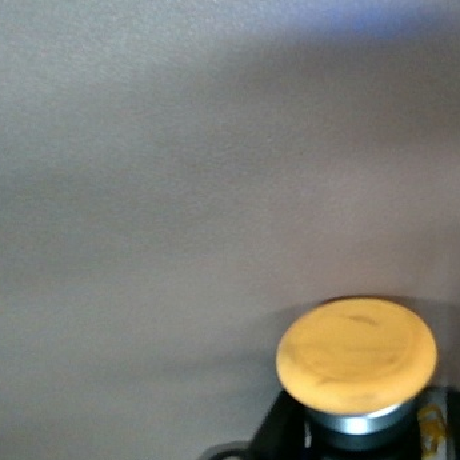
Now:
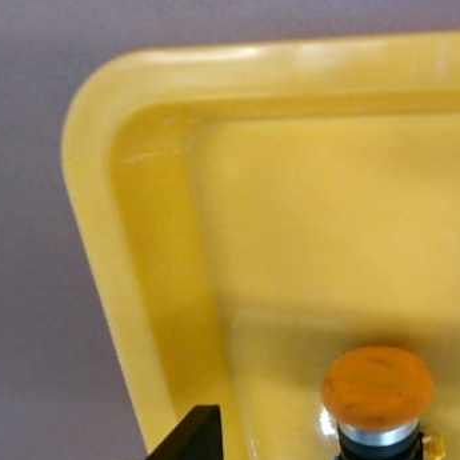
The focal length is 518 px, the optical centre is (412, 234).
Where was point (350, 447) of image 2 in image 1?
moved
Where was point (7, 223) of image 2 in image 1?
out of view
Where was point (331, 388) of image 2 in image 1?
moved
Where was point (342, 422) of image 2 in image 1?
moved
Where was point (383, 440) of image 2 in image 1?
moved
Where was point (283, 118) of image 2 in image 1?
out of view
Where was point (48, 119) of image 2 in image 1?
out of view
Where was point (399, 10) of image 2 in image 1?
out of view
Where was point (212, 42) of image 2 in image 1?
out of view
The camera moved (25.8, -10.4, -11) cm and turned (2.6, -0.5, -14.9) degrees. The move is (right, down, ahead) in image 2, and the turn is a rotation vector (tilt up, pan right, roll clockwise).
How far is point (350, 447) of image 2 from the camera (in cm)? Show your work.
Same point in image 1: it moved, so can't triangulate
Estimated depth ≈ 17.6 cm
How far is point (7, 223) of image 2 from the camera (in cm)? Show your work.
Same point in image 1: out of view, so can't triangulate
Estimated depth ≈ 19.0 cm
